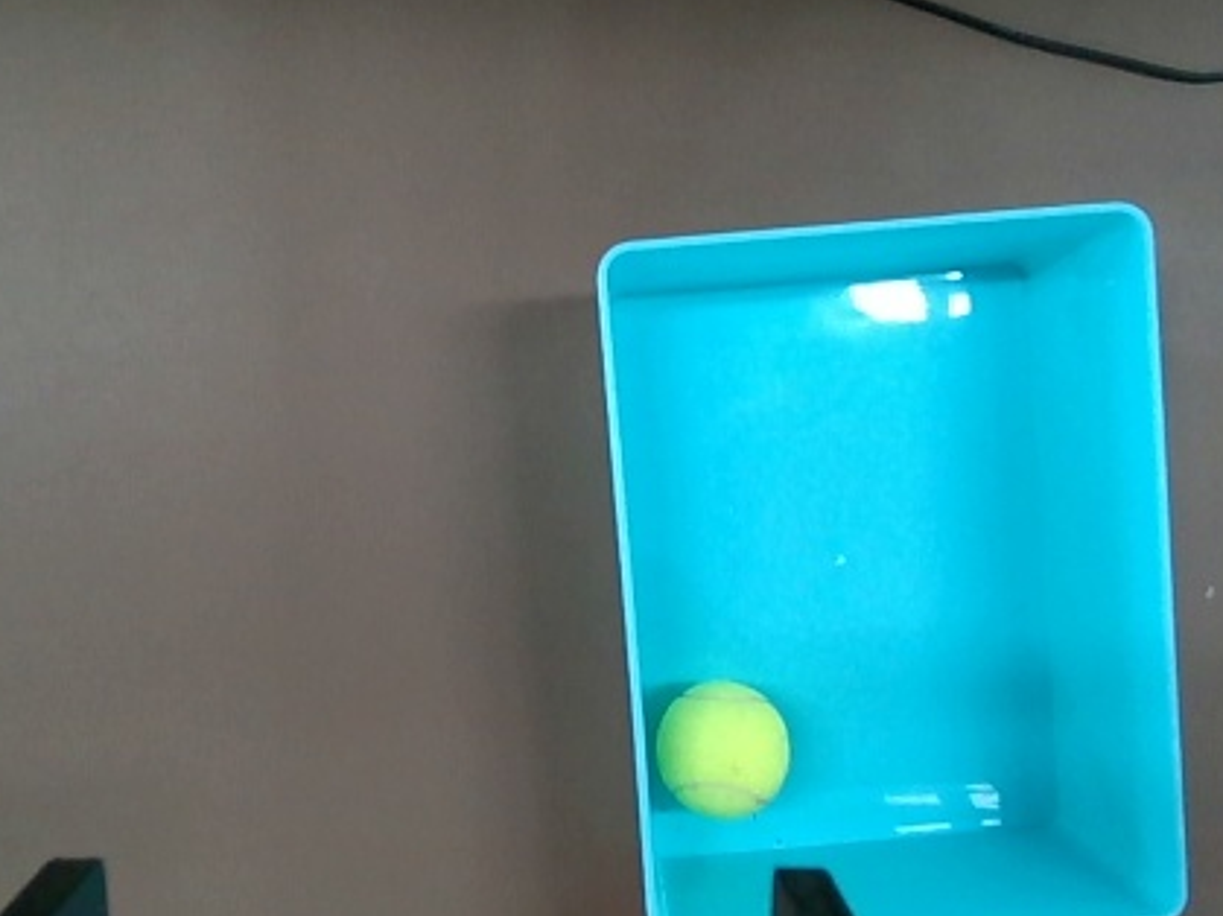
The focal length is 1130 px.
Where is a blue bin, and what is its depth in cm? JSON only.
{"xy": [897, 511], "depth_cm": 58.9}
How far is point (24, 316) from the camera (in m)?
0.581
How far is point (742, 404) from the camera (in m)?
0.586
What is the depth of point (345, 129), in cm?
57.7
